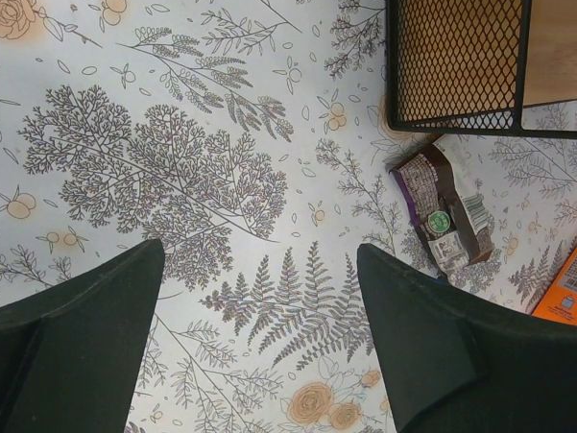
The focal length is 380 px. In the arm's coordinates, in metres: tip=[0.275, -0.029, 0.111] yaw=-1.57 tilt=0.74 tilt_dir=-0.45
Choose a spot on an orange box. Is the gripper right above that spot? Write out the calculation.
Orange box: pixel (556, 305)
Where the gripper would land: (205, 204)
Gap right in the picture ≈ 0.331 m
Gap up in the picture ≈ -0.120 m
Picture right, in the arm's axes = (cos(yaw), sin(yaw)) = (cos(-1.57), sin(-1.57)) = (0.001, -1.000)
Picture up, in the arm's axes = (-sin(yaw), cos(yaw)) = (1.000, 0.001)
Move = gap right × picture right + gap up × picture up = 0.331 × (0.001, -1.000) + (-0.120) × (1.000, 0.001) = (-0.120, -0.331) m
New position = tip + move = (0.275, -0.029) + (-0.120, -0.331) = (0.155, -0.360) m
Distance to move = √((-0.120)² + (-0.331)²) = 0.352 m
Lined up (within 0.02 m)? 0.352 ≥ 0.02, so no
